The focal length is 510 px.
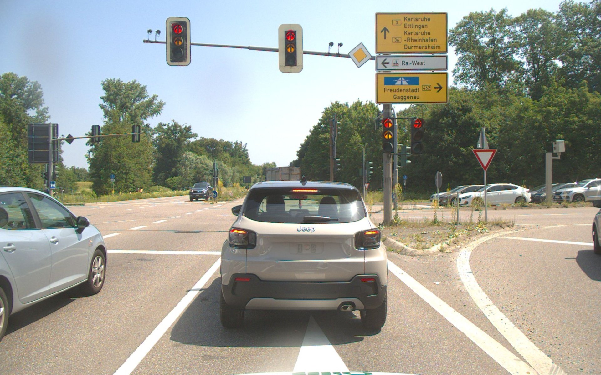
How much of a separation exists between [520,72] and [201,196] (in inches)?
1977

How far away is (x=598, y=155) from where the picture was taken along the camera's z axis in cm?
4816

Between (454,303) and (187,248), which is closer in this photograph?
(454,303)

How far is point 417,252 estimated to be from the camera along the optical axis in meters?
11.1

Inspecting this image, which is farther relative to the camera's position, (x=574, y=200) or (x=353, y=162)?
(x=353, y=162)

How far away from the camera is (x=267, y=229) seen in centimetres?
494

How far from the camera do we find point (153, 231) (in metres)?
16.0

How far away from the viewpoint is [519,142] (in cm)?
5181

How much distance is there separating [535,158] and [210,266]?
4793 centimetres

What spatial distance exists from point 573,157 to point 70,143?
45.8 meters

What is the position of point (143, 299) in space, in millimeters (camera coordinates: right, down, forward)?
(-2137, 1446, 6676)

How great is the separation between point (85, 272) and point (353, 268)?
3545 millimetres

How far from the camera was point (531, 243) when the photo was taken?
1314 cm

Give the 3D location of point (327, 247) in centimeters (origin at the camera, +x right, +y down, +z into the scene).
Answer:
(21, 58, 494)

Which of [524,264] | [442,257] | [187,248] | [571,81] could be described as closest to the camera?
[524,264]

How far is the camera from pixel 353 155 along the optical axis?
6815 centimetres

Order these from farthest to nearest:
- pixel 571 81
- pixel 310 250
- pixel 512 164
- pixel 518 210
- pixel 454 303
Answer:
pixel 571 81, pixel 512 164, pixel 518 210, pixel 454 303, pixel 310 250

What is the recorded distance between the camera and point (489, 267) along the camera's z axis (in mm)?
9499

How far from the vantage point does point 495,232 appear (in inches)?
618

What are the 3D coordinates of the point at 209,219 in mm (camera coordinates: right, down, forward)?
(-4126, 1441, 21833)

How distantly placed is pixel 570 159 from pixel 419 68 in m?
39.1

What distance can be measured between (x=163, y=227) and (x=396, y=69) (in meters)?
9.39

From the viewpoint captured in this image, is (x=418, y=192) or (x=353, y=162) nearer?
(x=418, y=192)
